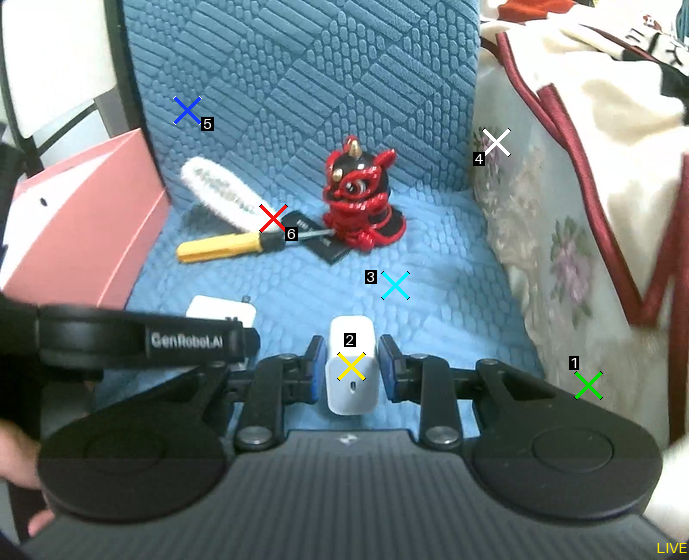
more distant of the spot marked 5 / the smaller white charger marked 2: the spot marked 5
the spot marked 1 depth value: 0.13 m
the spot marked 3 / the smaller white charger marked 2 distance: 0.14 m
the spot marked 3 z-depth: 0.26 m
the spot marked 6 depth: 0.30 m
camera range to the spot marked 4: 0.27 m
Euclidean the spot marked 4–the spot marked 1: 0.23 m
